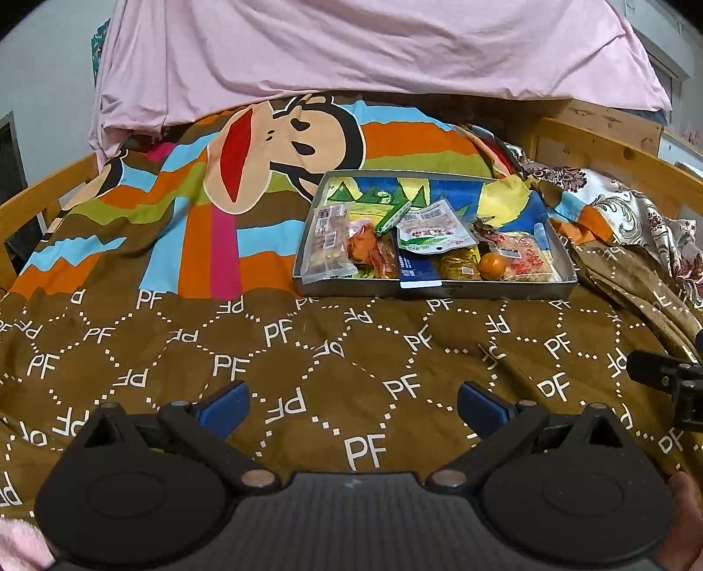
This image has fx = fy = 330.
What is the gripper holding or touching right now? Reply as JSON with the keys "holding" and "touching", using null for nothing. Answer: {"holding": null, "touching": null}
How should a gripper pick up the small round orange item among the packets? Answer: Close the fingers gently around its sides so that it is neither squashed nor sent rolling away.
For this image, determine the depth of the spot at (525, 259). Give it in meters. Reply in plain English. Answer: Approximately 0.378 metres.
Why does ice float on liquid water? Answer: Ice is less dense than liquid water because water expands when it freezes.
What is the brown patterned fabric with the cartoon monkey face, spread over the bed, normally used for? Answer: Covering a bed
